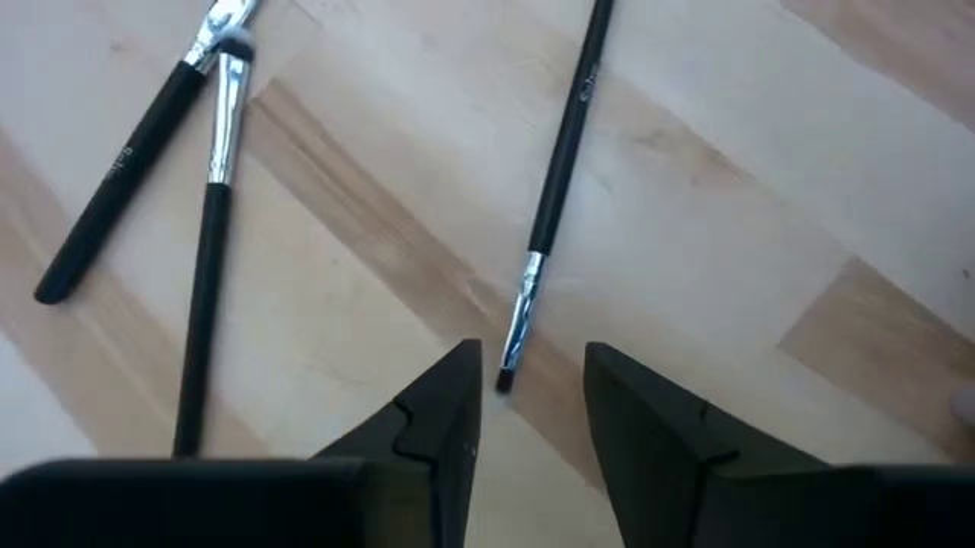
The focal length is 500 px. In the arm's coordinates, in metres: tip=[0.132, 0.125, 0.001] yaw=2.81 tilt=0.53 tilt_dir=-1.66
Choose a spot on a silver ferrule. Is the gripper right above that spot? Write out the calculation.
Silver ferrule: at (537, 259)
Spot straight below the gripper: (539, 359)
Offset right in the image ≈ 0.000 m
Offset up in the image ≈ 0.025 m
Image right, in the arm's axes = (cos(yaw), sin(yaw)) = (cos(2.81), sin(2.81)) = (-0.946, 0.326)
Image up, in the arm's axes = (-sin(yaw), cos(yaw)) = (-0.326, -0.946)
Move = offset right × image right + offset up × image up = 0.000 × (-0.946, 0.326) + 0.025 × (-0.326, -0.946) = (-0.008, -0.024) m
Target = tip + move = (0.132, 0.125) + (-0.008, -0.024) = (0.124, 0.101) m
Length of the move = √((-0.008)² + (-0.024)²) = 0.025 m
Lined up (within 0.02 m)? 0.025 ≥ 0.02, so no
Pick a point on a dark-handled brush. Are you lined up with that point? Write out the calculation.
Dark-handled brush: at (584, 82)
Spot straight below the gripper: (539, 359)
Offset right in the image ≈ 0.014 m
Offset up in the image ≈ 0.076 m
Image right, in the arm's axes = (cos(yaw), sin(yaw)) = (cos(2.81), sin(2.81)) = (-0.946, 0.326)
Image up, in the arm's axes = (-sin(yaw), cos(yaw)) = (-0.326, -0.946)
Move = offset right × image right + offset up × image up = 0.014 × (-0.946, 0.326) + 0.076 × (-0.326, -0.946) = (-0.038, -0.067) m
Target = tip + move = (0.132, 0.125) + (-0.038, -0.067) = (0.094, 0.058) m
Length of the move = √((-0.038)² + (-0.067)²) = 0.077 m
Lined up (within 0.02 m)? 0.077 ≥ 0.02, so no
